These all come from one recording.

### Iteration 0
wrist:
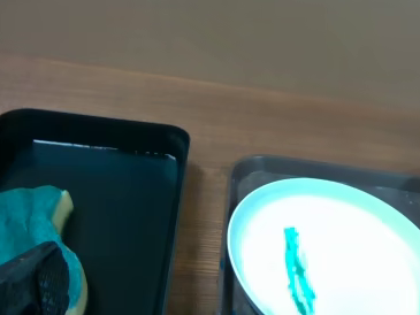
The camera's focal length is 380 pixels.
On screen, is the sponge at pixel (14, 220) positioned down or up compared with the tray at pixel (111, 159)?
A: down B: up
A: down

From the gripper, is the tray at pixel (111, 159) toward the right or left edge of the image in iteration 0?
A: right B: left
B: left

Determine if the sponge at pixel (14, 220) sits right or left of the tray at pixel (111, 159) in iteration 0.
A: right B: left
B: left


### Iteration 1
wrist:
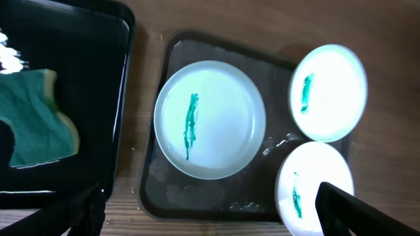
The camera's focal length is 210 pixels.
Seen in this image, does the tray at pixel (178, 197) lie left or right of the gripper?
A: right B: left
B: left

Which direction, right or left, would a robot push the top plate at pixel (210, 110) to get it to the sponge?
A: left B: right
A: left

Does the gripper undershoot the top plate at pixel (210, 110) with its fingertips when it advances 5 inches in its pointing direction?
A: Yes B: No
A: Yes

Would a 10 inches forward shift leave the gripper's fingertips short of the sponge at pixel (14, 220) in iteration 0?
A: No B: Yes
A: No

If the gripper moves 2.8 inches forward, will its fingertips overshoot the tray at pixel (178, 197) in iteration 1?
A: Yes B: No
B: No

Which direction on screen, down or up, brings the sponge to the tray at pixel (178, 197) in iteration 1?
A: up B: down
B: down

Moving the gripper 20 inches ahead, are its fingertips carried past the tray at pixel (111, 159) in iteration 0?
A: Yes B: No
A: Yes

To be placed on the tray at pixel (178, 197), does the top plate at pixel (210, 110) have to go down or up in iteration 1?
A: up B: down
B: down

